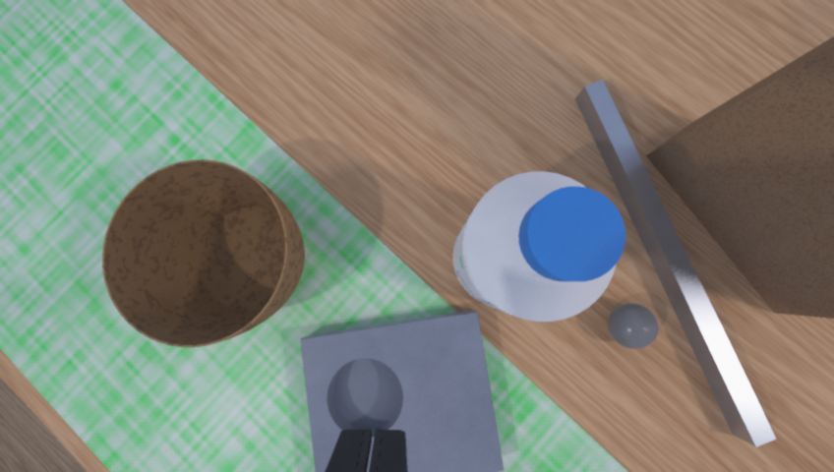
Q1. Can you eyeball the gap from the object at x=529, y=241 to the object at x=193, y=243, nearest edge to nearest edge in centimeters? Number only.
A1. 8.3

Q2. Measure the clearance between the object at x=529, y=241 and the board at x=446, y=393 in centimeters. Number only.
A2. 0.6

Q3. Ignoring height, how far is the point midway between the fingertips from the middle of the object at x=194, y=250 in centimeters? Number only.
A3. 11.3

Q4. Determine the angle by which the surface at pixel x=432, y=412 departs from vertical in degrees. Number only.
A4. 90

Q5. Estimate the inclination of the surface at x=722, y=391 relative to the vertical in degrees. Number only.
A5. 0

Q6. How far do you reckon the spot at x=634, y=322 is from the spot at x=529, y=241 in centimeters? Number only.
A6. 13.8

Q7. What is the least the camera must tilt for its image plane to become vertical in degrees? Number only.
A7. 83

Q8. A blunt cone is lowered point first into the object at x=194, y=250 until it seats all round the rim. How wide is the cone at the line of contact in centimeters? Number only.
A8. 8.9

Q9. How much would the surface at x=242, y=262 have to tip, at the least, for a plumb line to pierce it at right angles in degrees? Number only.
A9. 0

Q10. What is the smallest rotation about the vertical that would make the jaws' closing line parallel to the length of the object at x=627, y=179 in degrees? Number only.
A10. 68

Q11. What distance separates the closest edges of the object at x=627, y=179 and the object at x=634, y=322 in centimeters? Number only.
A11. 2.0

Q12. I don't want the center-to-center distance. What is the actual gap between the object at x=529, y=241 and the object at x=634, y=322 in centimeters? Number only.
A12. 3.9

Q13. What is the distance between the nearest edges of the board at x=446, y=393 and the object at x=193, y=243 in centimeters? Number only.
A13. 2.1

